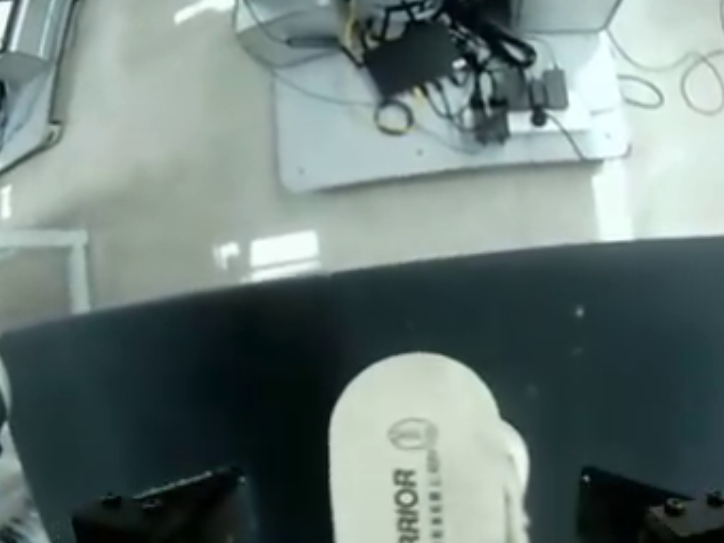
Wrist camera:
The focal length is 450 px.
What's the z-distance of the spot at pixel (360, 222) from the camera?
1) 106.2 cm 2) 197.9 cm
1)
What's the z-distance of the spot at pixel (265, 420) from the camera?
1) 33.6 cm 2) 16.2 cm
1)
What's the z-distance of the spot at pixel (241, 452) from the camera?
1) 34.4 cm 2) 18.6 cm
1)
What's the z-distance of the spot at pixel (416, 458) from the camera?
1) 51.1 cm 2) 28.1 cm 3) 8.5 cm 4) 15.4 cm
4)
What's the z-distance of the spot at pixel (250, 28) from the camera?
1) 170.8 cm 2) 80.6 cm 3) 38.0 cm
2)
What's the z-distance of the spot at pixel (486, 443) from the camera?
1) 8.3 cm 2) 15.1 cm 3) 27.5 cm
2)
